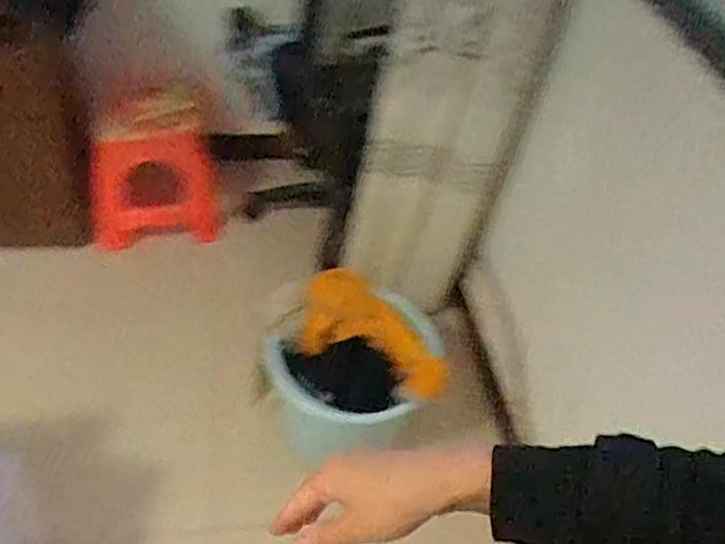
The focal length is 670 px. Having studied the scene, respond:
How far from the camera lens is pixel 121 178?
162.3 centimetres

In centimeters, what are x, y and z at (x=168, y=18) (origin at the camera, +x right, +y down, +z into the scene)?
(-36.9, -48.2, 126.5)

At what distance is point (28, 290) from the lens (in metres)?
1.506

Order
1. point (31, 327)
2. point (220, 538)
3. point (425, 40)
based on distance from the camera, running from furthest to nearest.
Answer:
point (31, 327) > point (220, 538) > point (425, 40)

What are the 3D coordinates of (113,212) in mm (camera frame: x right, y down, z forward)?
(-629, -150, 1672)

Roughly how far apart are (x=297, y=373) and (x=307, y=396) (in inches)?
4.14

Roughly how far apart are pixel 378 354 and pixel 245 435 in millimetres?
326

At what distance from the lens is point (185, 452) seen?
4.383 ft

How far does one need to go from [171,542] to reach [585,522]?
97.2cm

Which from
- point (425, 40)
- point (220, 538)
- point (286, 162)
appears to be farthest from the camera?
point (286, 162)

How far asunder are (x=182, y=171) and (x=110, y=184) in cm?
18.1

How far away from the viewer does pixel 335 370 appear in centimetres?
128.4

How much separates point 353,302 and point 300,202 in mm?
584

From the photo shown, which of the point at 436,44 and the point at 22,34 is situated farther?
the point at 22,34

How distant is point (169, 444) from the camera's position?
4.366 ft

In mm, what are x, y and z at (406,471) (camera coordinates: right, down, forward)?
(27, 123, 419)

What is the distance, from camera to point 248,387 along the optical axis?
1310mm

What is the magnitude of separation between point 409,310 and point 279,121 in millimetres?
551

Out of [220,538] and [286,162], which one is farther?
[286,162]

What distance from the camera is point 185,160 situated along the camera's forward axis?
5.281ft

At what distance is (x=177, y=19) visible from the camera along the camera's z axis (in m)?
1.253

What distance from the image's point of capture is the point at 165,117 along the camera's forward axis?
1.503 metres

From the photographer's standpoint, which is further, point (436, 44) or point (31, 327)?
point (31, 327)
